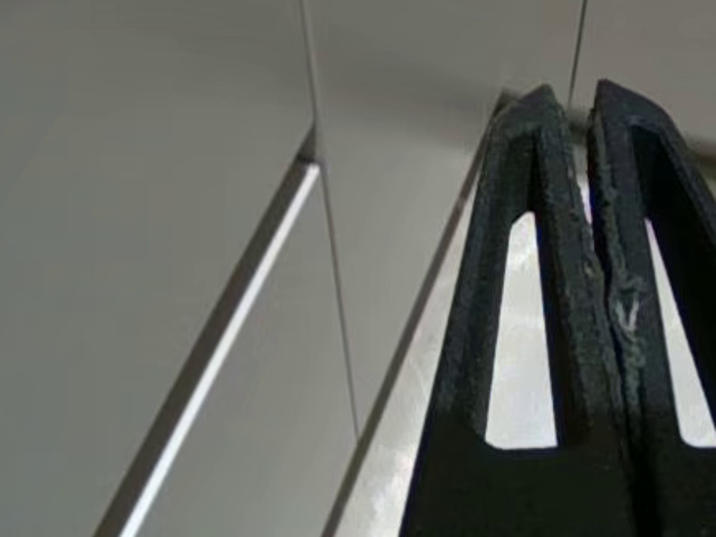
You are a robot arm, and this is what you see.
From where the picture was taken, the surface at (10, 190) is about 27 centimetres away.
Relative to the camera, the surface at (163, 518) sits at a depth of 44 centimetres.
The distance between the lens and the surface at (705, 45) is 84 centimetres.
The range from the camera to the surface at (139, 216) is 34 centimetres.
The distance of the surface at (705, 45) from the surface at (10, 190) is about 69 centimetres.
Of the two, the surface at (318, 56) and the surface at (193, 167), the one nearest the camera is the surface at (193, 167).
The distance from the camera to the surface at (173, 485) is 44 centimetres.
